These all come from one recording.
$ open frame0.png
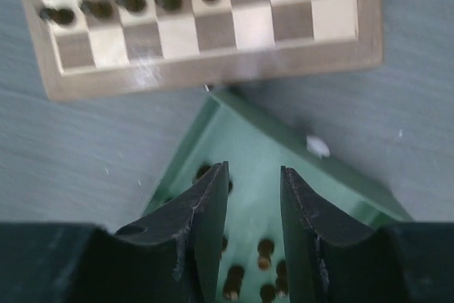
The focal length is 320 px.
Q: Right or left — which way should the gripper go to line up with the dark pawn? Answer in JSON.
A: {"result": "left"}
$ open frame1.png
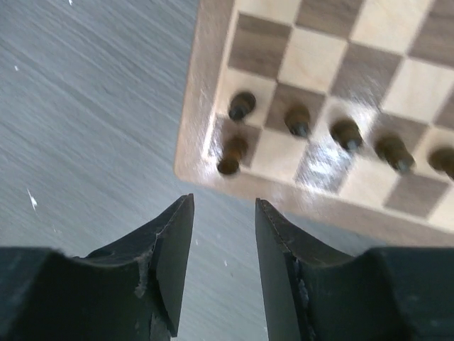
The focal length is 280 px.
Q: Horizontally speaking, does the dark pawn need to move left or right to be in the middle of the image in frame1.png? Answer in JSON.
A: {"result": "left"}
